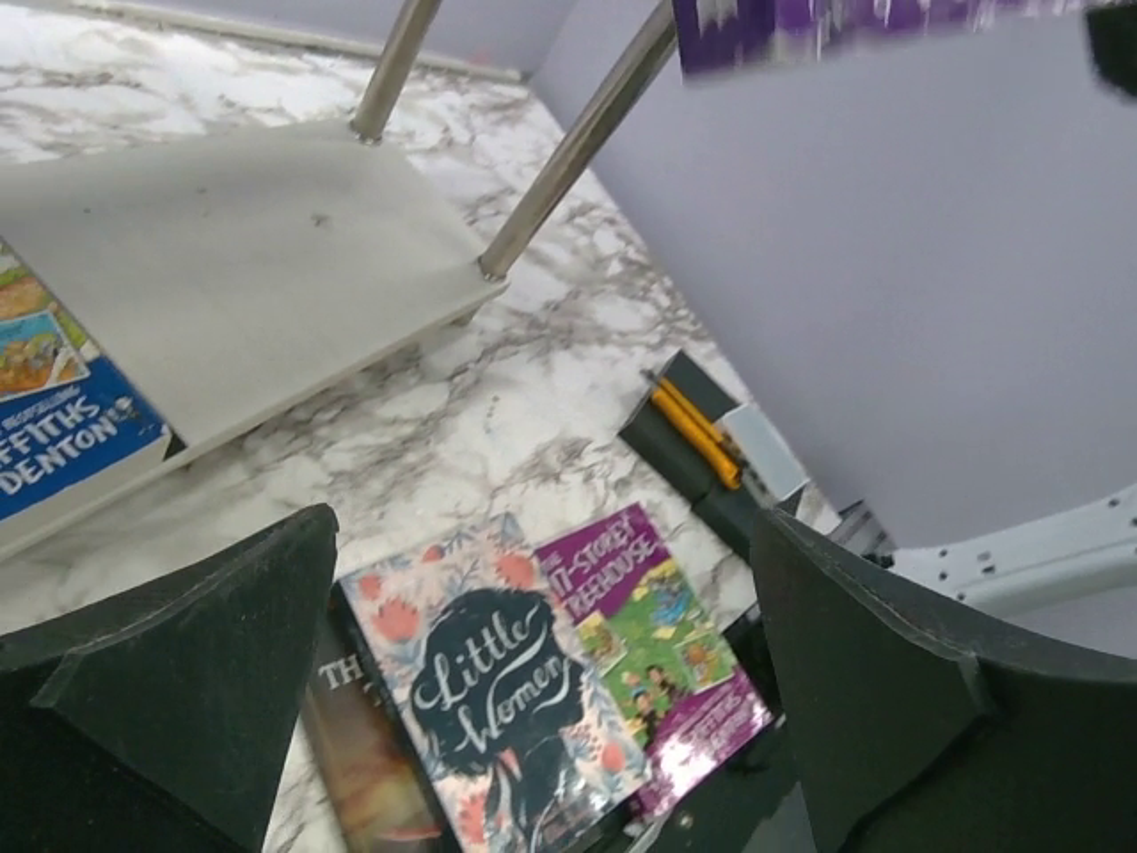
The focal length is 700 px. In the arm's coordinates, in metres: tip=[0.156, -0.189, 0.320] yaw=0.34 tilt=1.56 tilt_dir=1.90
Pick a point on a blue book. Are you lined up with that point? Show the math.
Blue book: pixel (80, 434)
Where the gripper would land if lowered straight down: (229, 794)
Error right in the image ≈ -0.118 m
Error up in the image ≈ 0.114 m
Image right, in the arm's axes = (cos(yaw), sin(yaw)) = (cos(0.34), sin(0.34)) = (0.943, 0.333)
Image up, in the arm's axes = (-sin(yaw), cos(yaw)) = (-0.333, 0.943)
Move = error right · image right + error up · image up = -0.118 · (0.943, 0.333) + 0.114 · (-0.333, 0.943) = (-0.149, 0.068) m
Target = tip + move = (0.156, -0.189) + (-0.149, 0.068) = (0.007, -0.121) m
Length of the move = √((-0.149)² + 0.068²) = 0.164 m
Lined up (within 0.02 m)? 0.164 ≥ 0.02, so no
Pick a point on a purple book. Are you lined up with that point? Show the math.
Purple book: pixel (693, 709)
Where the gripper would land if lowered straight down: (229, 794)
Error right in the image ≈ 0.295 m
Error up in the image ≈ 0.085 m
Image right, in the arm's axes = (cos(yaw), sin(yaw)) = (cos(0.34), sin(0.34)) = (0.943, 0.333)
Image up, in the arm's axes = (-sin(yaw), cos(yaw)) = (-0.333, 0.943)
Move = error right · image right + error up · image up = 0.295 · (0.943, 0.333) + 0.085 · (-0.333, 0.943) = (0.250, 0.178) m
Target = tip + move = (0.156, -0.189) + (0.250, 0.178) = (0.406, -0.011) m
Length of the move = √(0.250² + 0.178²) = 0.307 m
Lined up (within 0.02 m)? 0.307 ≥ 0.02, so no
